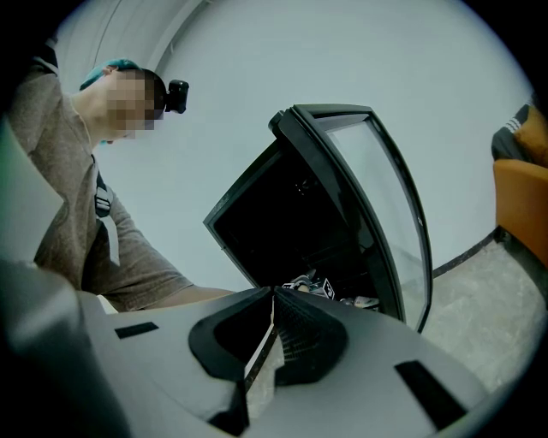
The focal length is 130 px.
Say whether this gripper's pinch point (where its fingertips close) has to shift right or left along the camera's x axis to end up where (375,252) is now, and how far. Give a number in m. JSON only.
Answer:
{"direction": "right", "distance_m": 0.176}

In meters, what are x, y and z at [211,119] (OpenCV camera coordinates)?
(-0.380, -0.629, 0.631)

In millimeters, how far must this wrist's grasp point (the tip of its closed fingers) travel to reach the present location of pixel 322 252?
555

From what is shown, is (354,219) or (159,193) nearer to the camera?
(354,219)

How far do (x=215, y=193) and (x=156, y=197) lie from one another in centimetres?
50.5

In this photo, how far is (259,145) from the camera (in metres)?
0.607

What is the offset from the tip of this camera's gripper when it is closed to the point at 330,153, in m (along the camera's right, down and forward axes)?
(0.083, -0.143, 0.045)

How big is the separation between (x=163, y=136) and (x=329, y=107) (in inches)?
55.14

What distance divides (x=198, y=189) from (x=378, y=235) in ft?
3.514

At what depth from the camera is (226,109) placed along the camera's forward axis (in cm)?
57.5

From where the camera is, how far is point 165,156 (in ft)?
2.969

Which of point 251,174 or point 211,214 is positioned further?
point 211,214

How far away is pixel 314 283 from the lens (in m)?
0.324

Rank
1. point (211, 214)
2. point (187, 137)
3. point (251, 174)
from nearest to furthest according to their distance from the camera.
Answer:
point (251, 174) → point (211, 214) → point (187, 137)

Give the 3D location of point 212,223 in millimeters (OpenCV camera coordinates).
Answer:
(-183, 8, 369)

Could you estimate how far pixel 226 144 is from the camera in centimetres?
67.1

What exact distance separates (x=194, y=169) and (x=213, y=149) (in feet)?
0.824

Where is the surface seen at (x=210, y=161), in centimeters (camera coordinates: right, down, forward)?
(-41.8, -39.5, 75.9)

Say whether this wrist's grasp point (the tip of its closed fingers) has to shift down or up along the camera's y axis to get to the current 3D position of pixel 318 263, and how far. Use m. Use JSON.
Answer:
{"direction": "down", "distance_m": 0.162}

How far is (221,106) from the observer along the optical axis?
0.576m

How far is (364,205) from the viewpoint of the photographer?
162 millimetres

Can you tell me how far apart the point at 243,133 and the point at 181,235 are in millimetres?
817

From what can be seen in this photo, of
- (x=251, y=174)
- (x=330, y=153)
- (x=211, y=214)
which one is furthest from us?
(x=211, y=214)

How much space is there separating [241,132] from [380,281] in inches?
32.25

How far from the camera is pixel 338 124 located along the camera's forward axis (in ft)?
0.677

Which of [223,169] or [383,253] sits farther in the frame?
[223,169]

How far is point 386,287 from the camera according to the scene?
19.1 cm
